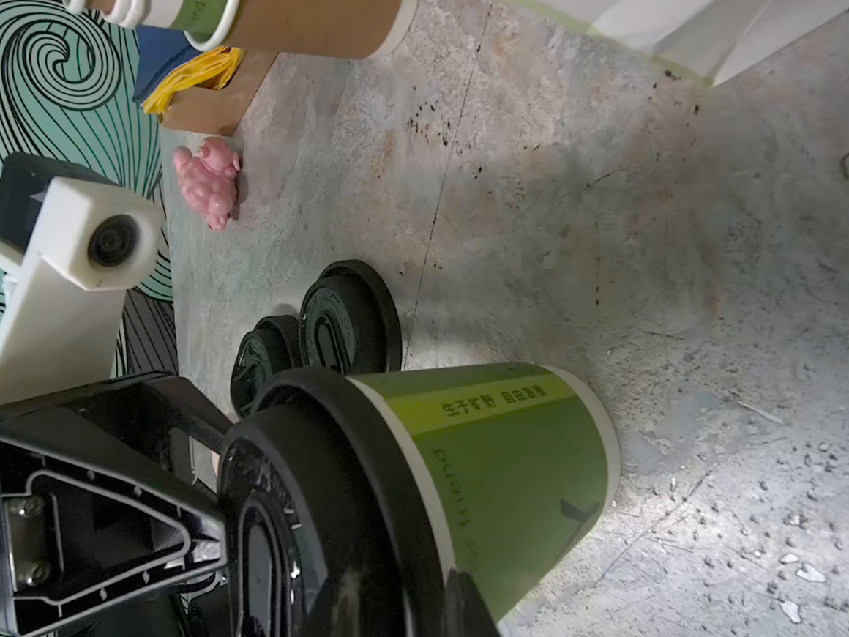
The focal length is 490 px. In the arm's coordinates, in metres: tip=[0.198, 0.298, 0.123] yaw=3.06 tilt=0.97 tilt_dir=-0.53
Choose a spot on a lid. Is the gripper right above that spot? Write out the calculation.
Lid: at (334, 553)
Going straight down, the gripper lands at: (441, 573)
Offset right in the image: about -0.014 m
Offset up in the image: about 0.004 m
Image right, in the arm's axes = (cos(yaw), sin(yaw)) = (cos(3.06), sin(3.06)) = (-0.997, 0.082)
Image up, in the arm's axes = (-sin(yaw), cos(yaw)) = (-0.082, -0.997)
Move = offset right * image right + offset up * image up = -0.014 * (-0.997, 0.082) + 0.004 * (-0.082, -0.997) = (0.014, -0.005) m
Target = tip + move = (0.198, 0.298) + (0.014, -0.005) = (0.212, 0.293) m
Distance to move = sqrt(0.014^2 + (-0.005)^2) = 0.015 m
Lined up (within 0.02 m)? 0.015 < 0.02, so yes
